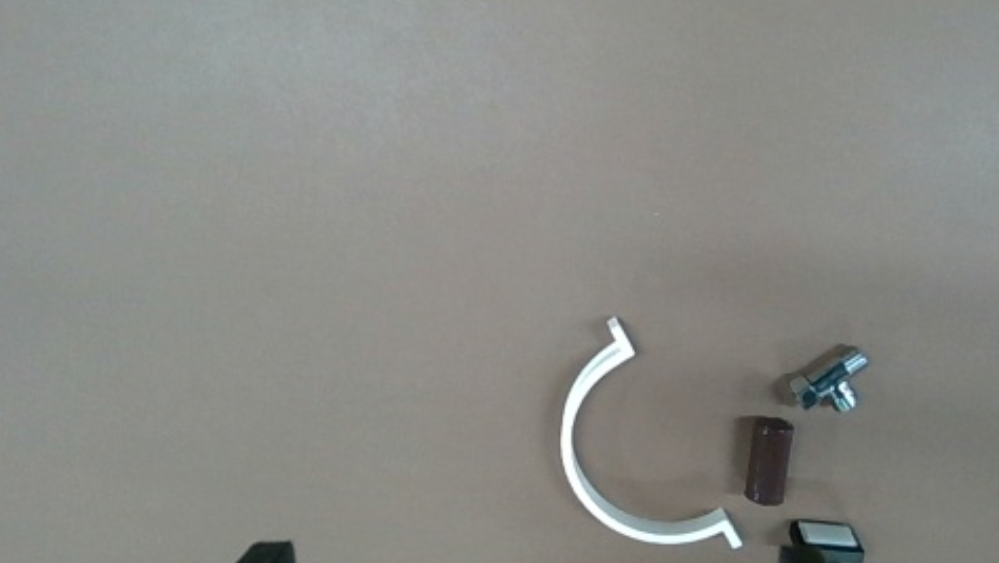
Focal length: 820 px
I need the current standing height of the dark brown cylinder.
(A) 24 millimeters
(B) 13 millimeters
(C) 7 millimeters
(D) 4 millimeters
(A) 24 millimeters

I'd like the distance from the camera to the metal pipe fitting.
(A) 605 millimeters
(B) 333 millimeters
(A) 605 millimeters

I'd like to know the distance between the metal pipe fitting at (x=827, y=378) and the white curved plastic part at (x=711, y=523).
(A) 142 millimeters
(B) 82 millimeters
(A) 142 millimeters

